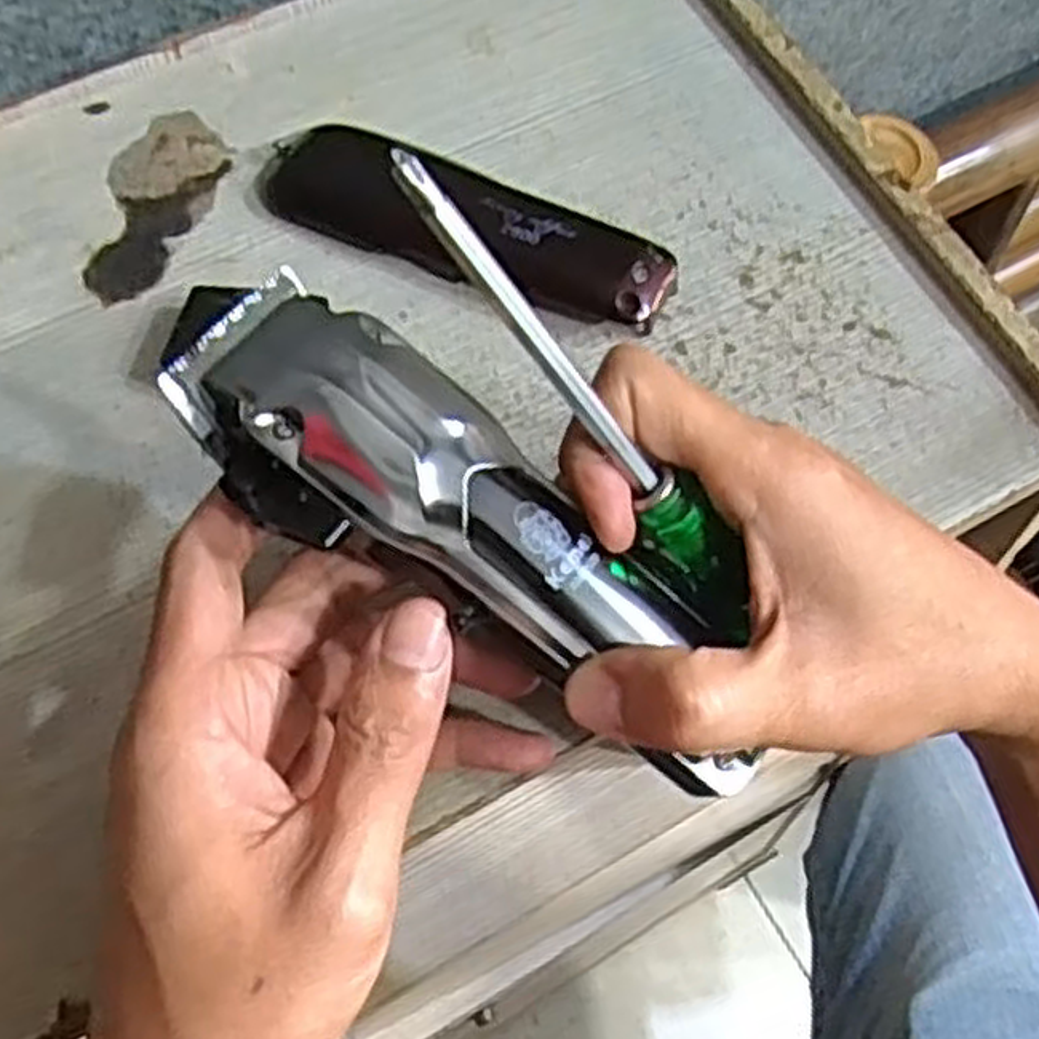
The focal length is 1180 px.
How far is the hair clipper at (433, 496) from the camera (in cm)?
28.6
